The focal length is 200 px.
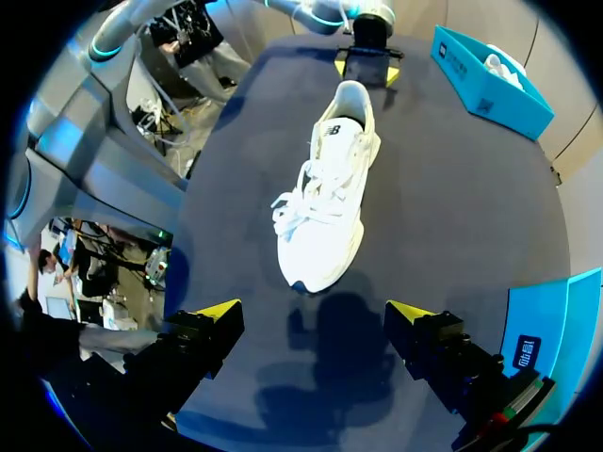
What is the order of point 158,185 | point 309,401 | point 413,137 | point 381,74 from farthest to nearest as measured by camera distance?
point 158,185, point 381,74, point 413,137, point 309,401

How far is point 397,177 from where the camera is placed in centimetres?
29.3

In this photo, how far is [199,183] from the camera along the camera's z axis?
1.193 ft

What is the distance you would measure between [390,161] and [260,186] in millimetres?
227

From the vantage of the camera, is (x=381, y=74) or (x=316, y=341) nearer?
(x=316, y=341)

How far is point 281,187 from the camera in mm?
322

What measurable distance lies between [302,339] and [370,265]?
0.14 meters

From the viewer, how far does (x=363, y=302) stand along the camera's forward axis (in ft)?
0.83

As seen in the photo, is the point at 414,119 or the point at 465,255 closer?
the point at 465,255

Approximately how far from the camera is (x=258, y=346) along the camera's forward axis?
0.26 meters

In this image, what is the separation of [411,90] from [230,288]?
1.874 feet

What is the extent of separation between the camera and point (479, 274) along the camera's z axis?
0.742ft

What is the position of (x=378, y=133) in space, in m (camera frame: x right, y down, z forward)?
(0.119, -0.183, 0.323)

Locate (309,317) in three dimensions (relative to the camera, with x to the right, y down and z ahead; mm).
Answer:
(-7, 120, 258)

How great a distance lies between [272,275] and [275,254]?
0.103 ft

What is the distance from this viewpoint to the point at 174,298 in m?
0.30

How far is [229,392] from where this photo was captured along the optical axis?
0.24 meters

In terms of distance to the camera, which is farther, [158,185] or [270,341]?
[158,185]

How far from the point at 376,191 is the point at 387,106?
21.7 cm

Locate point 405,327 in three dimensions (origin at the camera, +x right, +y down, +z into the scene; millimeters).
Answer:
(42, 44, 77)

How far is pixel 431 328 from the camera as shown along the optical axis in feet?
0.21

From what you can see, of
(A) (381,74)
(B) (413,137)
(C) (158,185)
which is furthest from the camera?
(C) (158,185)

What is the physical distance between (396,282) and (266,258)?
193 mm
